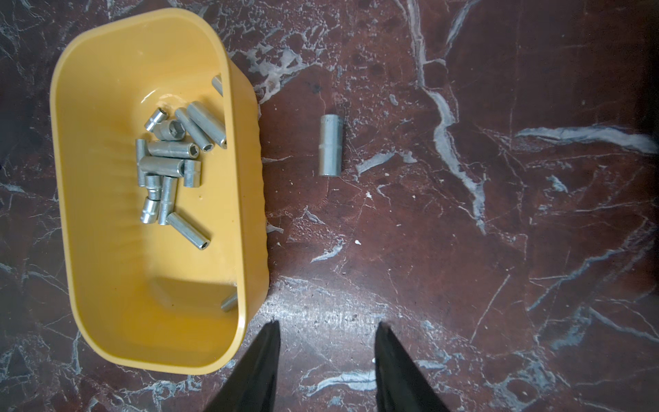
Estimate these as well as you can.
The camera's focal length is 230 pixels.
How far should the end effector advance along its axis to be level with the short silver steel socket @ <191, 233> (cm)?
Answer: approximately 12.7 cm
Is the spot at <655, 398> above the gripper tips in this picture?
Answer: no
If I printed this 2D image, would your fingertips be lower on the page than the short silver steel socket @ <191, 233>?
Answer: yes
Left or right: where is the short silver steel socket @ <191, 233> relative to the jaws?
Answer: left
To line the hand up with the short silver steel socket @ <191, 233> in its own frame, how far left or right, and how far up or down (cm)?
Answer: 13.3 cm to the left / 3.9 cm down
